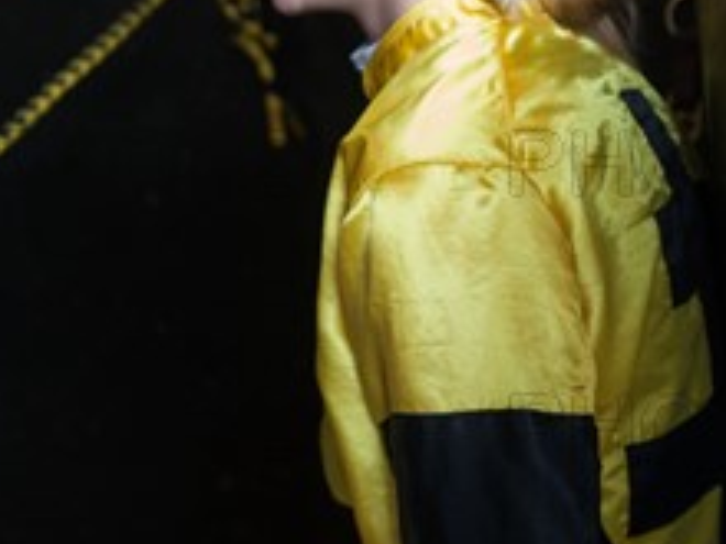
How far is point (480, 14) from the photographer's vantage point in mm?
1380

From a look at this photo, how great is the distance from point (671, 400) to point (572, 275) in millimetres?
177

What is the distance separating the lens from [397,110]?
1.31 metres

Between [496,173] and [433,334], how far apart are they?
128 mm

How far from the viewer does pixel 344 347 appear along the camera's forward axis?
4.30 feet

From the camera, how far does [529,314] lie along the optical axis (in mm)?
1242

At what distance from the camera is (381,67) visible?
141 centimetres

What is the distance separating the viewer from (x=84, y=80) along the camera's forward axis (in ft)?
8.72

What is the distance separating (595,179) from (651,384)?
0.18 metres

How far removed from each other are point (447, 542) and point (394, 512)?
0.09 meters

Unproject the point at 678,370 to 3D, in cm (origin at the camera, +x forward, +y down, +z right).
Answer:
(141, 8, 25)

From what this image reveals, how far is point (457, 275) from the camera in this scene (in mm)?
1227

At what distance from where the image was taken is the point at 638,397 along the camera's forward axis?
4.51 ft

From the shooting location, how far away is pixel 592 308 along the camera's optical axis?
4.27 feet

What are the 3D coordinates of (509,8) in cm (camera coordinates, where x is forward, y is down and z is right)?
(139, -21, 11)

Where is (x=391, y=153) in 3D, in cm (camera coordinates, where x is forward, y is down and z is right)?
(127, -9, 2)
